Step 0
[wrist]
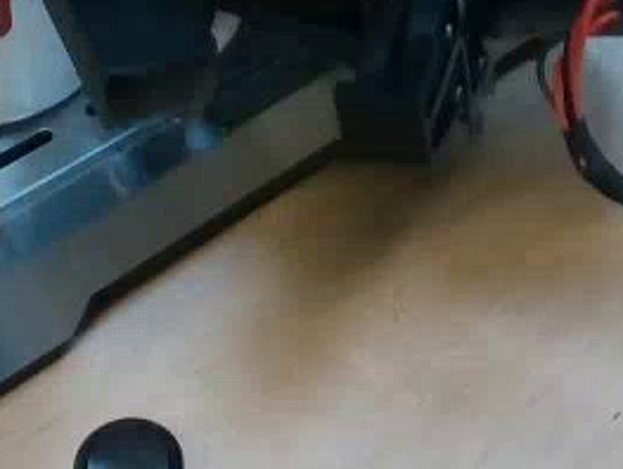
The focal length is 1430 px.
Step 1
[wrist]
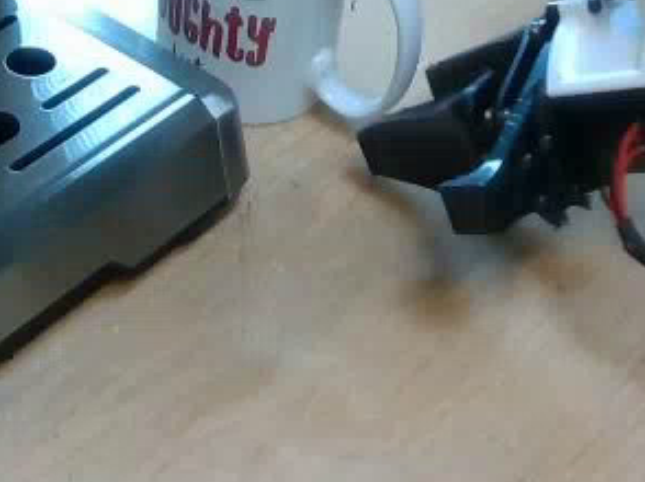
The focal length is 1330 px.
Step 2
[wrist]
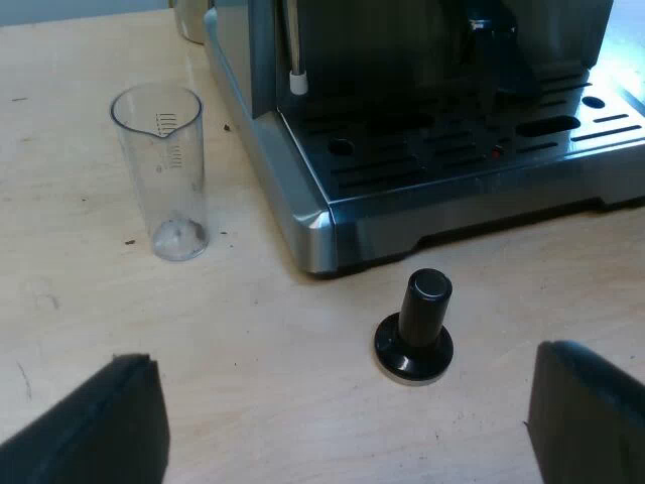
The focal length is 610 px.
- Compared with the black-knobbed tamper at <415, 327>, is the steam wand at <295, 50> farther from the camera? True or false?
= True.
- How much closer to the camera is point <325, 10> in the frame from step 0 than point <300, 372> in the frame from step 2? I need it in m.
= 0.056
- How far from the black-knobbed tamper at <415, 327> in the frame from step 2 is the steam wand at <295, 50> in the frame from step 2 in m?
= 0.205
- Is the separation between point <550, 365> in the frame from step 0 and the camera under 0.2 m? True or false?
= False.
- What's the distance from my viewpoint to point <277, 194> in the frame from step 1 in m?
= 0.548
